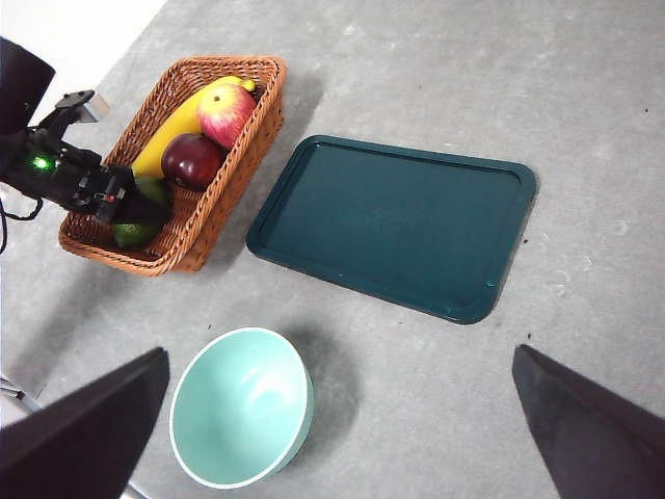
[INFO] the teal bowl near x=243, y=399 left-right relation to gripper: left
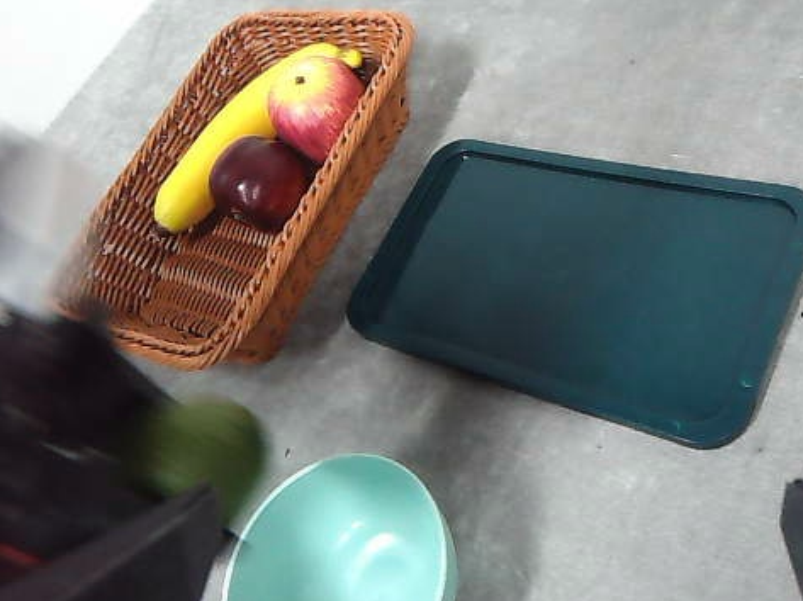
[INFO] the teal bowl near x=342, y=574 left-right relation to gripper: left
